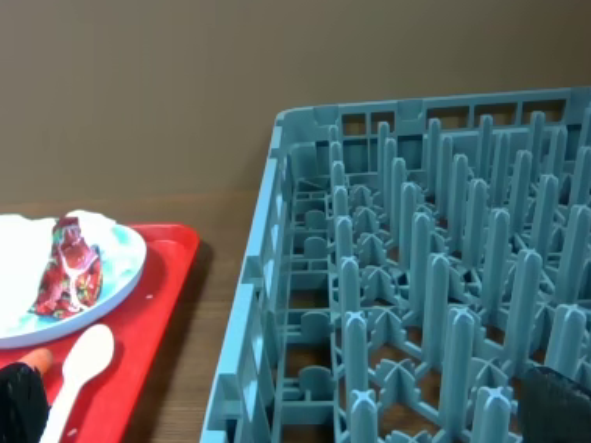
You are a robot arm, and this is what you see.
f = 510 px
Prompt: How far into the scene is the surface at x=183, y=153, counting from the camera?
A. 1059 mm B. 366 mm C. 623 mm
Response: C. 623 mm

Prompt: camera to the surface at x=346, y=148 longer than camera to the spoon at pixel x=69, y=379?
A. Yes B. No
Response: A. Yes

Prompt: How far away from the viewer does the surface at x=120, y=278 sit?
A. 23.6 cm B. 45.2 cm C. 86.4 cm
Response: B. 45.2 cm

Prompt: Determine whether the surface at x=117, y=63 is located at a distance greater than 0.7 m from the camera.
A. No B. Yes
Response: A. No

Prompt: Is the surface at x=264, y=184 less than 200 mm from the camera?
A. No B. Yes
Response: A. No

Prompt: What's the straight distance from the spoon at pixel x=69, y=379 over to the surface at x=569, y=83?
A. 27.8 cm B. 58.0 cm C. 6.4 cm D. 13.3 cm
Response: B. 58.0 cm

